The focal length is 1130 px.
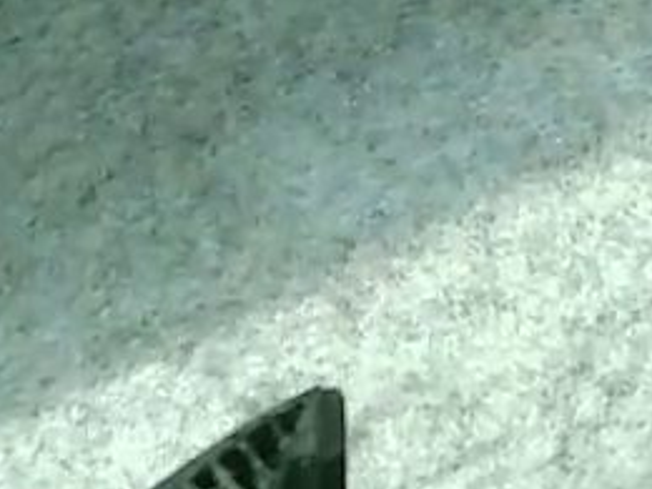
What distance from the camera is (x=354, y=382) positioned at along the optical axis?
20.2 centimetres

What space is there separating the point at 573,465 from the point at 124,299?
3.98 inches

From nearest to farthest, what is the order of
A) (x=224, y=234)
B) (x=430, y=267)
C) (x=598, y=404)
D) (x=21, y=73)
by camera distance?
(x=598, y=404)
(x=430, y=267)
(x=224, y=234)
(x=21, y=73)

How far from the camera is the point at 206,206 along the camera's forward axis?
241 mm

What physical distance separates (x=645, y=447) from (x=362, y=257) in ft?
0.221

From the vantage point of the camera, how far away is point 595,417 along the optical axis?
0.589 feet

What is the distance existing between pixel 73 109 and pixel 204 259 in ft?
0.215

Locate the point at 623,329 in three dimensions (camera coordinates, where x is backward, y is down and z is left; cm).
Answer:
(-18.6, 1.4, -5.0)

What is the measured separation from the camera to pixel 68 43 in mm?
290

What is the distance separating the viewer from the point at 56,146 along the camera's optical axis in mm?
270

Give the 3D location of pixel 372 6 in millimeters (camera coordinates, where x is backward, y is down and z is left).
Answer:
(-254, -54, -10)

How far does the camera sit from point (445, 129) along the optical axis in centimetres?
22.5

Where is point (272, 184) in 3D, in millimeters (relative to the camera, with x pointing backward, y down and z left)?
(-236, -13, 11)

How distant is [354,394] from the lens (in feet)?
0.658

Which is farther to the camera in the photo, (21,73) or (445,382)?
(21,73)

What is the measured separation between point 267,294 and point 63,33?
110mm

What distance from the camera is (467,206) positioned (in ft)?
0.698

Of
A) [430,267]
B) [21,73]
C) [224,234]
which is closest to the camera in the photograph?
[430,267]

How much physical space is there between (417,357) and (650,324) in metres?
0.041

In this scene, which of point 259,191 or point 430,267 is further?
point 259,191

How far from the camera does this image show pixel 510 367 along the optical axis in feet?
0.626

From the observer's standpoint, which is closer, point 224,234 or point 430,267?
point 430,267

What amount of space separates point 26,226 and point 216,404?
0.242ft
